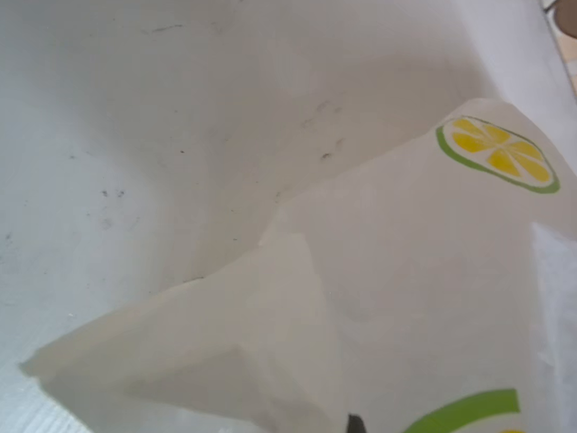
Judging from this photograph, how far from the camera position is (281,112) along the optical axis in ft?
0.741

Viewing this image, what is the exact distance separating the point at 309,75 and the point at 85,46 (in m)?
0.117

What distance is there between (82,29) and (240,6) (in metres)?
0.078

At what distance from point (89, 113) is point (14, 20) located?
40mm

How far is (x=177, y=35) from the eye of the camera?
0.198m

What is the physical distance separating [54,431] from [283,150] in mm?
183

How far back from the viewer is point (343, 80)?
0.796 ft

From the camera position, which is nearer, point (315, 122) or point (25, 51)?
point (25, 51)

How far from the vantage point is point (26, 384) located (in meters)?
0.184

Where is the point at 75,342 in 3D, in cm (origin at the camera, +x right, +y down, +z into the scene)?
(-10.3, 5.9, 19.0)

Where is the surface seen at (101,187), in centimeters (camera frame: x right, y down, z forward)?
(-8.9, -1.2, 18.9)

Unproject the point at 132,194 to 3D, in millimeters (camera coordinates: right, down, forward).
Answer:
(-77, -10, 195)

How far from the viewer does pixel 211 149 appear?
0.210m

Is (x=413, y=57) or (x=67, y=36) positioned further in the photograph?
(x=413, y=57)

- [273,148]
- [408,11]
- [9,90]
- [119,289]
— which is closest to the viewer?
[9,90]

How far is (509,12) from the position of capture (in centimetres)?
31.6

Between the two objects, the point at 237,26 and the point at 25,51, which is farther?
the point at 237,26

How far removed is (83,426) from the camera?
19.6 cm

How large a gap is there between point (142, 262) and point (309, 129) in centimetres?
12.3

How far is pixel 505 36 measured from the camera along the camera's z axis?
316 mm

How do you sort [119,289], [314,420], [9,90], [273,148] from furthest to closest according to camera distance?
[273,148]
[119,289]
[9,90]
[314,420]

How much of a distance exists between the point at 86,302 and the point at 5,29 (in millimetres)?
115

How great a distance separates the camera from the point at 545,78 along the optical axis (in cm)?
35.3
